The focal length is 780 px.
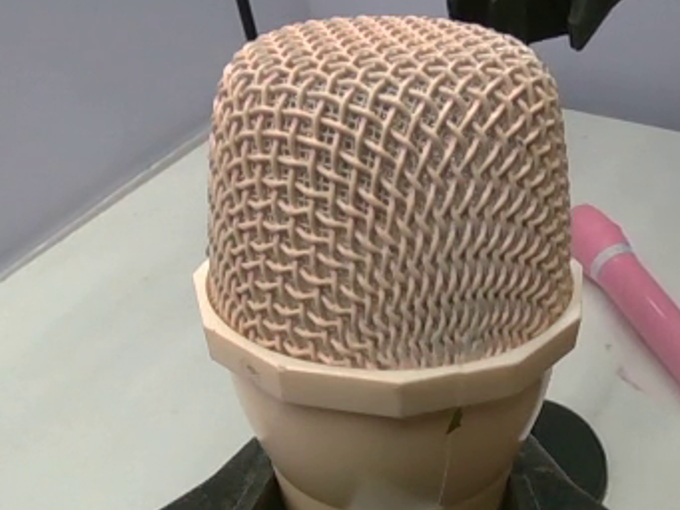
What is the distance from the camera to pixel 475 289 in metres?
0.086

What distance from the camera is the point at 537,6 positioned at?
0.320 m

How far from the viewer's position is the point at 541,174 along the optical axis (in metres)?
0.089

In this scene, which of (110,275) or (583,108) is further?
(583,108)

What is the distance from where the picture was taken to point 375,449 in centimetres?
9.2

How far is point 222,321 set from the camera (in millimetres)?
95

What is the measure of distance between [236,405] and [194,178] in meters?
0.341

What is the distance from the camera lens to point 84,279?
73.6cm

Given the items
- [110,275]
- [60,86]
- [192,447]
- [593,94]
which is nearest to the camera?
[192,447]

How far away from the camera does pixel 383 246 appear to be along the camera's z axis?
8.4 centimetres

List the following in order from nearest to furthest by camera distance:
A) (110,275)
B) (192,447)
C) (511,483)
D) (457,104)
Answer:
(457,104) → (511,483) → (192,447) → (110,275)

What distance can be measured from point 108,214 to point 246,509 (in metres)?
0.760

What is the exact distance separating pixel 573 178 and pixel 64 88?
49.1cm

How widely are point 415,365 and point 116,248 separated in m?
0.718

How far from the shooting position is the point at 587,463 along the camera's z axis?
0.468 m

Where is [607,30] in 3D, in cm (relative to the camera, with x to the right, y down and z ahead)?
(27.9, -23.4, 81.3)

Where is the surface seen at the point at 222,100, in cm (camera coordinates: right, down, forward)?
(-1.3, -1.7, 9.0)

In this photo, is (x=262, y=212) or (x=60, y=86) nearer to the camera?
(x=262, y=212)

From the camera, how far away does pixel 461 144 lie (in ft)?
0.271

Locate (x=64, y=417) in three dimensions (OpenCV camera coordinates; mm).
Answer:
(-204, 122, 599)

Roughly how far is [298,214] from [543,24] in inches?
10.55

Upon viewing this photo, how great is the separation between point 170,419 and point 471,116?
531 millimetres
